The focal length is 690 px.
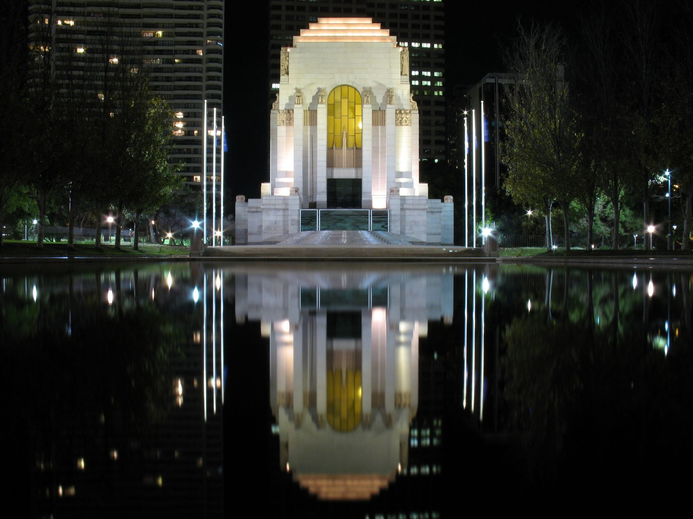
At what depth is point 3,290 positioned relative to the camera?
1431 cm

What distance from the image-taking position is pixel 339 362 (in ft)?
19.0

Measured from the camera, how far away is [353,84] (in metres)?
62.0

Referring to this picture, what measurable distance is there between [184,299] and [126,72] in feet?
111

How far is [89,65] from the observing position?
42.2 meters

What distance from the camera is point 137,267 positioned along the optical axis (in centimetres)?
2627

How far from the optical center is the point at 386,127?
2415 inches

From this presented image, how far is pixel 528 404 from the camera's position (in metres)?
4.25

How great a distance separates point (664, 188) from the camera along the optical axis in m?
46.2

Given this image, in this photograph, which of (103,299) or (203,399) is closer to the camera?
(203,399)

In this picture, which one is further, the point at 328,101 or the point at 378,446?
the point at 328,101

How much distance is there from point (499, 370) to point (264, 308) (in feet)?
18.4

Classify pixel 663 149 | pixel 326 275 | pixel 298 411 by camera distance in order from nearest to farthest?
pixel 298 411 < pixel 326 275 < pixel 663 149

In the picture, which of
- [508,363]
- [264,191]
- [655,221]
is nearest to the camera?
[508,363]

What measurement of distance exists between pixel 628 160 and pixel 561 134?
363cm

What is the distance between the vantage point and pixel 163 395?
14.9 feet

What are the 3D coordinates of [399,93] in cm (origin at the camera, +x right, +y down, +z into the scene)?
(484, -1506, 6222)

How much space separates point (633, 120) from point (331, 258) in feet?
54.4

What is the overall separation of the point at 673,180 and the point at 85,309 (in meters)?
39.7

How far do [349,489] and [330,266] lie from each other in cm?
2407

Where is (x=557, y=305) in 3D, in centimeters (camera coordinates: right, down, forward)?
(334, 73, 1091)

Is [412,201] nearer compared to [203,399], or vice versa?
[203,399]

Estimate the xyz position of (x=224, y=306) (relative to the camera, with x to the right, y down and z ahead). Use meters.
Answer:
(-1.90, 0.74, 10.73)
